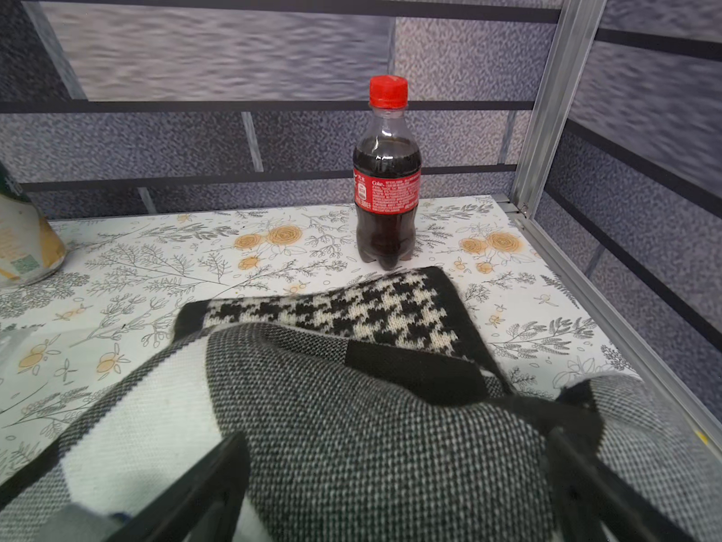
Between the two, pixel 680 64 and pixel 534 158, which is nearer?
pixel 680 64

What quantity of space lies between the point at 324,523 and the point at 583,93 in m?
0.503

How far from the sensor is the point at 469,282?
315mm

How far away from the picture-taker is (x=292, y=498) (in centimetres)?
9.9

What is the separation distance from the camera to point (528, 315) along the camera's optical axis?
277 millimetres

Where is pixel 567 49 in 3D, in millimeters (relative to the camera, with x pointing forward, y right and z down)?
(369, 270, -270)

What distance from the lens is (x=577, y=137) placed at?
0.385 metres

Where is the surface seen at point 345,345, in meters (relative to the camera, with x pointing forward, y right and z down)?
(0.184, -0.008, 0.042)

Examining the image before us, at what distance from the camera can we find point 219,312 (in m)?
0.223

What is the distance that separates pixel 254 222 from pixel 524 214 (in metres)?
0.420

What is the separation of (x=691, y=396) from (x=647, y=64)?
304 mm

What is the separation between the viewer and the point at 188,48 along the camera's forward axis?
0.368m

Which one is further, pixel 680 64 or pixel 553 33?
pixel 553 33

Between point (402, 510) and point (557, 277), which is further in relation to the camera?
point (557, 277)

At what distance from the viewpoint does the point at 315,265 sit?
1.122 feet

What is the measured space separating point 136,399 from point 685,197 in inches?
17.30

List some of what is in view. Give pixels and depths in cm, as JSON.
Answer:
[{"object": "grey knitted cloth", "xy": [377, 422], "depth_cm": 10.8}, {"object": "cola bottle", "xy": [387, 173], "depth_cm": 26.3}]

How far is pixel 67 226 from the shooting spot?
406 millimetres
